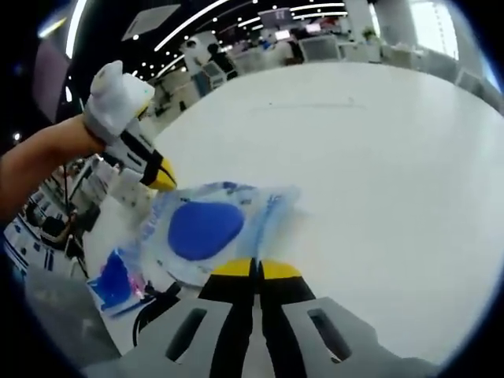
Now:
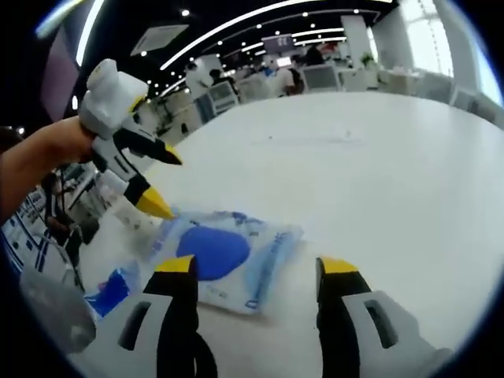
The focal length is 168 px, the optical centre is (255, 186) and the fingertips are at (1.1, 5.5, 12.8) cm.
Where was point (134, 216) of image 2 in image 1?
[130, 194]
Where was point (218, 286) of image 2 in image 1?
[212, 264]
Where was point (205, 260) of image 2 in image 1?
[197, 236]
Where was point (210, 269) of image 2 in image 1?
[203, 247]
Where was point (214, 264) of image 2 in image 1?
[207, 240]
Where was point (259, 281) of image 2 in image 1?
[254, 254]
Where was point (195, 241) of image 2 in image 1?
[187, 217]
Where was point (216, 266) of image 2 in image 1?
[209, 242]
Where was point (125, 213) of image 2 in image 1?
[121, 191]
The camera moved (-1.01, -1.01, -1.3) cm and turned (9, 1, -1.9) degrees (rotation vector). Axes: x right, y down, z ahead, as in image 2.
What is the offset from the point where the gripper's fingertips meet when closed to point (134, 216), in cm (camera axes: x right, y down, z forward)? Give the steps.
Same point in image 1: (130, 194)
Lens distortion: too large to triangulate
Depth ≈ 22.7 cm
Right of the camera ≈ -20.6 cm
Down from the camera ≈ 5.2 cm
From the fingertips = (right, down, depth) − fingertips = (-20.6, 5.2, 22.7) − (1.1, 5.5, 12.8) = (-21.7, -0.3, 9.9) cm
Between the fingers? no
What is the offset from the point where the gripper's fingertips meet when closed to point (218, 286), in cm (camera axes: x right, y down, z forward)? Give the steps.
Same point in image 1: (212, 264)
Lens distortion: large, but it has little effect on this depth
Corrected for the turn = (212, 264) rotated by (-9, -1, 1.9) degrees = (201, 298)
Parallax in x = 201 − 218 = -17 px
Pixels from centre = 201 − 255 = -54 px
Depth = (focal length × move right − pixels from centre × move ahead) / parallax = (168 × (-1.01) − (-54) × (-1.3)) / (-17) = (-169.68 − 70.2) / (-17) = -239.88 / (-17) = 14.1 cm
Right of the camera ≈ -3.6 cm
Down from the camera ≈ 9.9 cm
From the fingertips = (right, down, depth) − fingertips = (-3.6, 9.9, 14.1) − (1.1, 5.5, 12.8) = (-4.7, 4.4, 1.3) cm
Between the fingers? no
